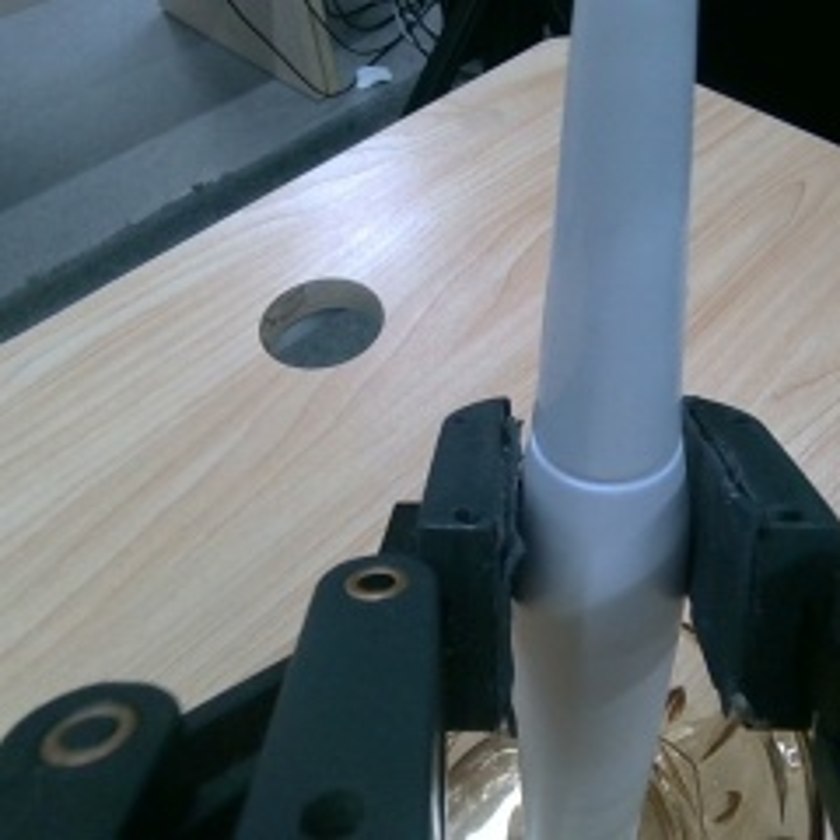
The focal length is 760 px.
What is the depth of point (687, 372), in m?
0.288
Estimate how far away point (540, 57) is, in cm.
42.7
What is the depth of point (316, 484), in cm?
25.9
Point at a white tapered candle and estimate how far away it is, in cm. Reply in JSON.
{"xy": [614, 351], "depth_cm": 8.3}
